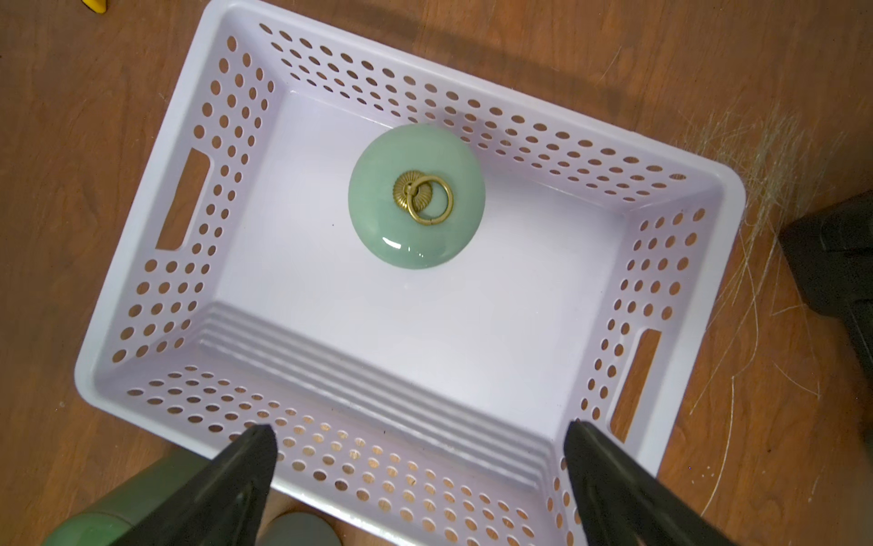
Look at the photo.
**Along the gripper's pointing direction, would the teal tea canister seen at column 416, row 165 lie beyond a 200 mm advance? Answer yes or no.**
No.

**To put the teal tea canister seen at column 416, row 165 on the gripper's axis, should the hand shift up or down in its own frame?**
Up.

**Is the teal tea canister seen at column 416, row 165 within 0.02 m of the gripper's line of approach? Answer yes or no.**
No.

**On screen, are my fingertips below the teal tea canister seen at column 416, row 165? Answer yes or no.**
Yes.

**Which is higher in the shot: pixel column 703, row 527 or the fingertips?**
The fingertips.

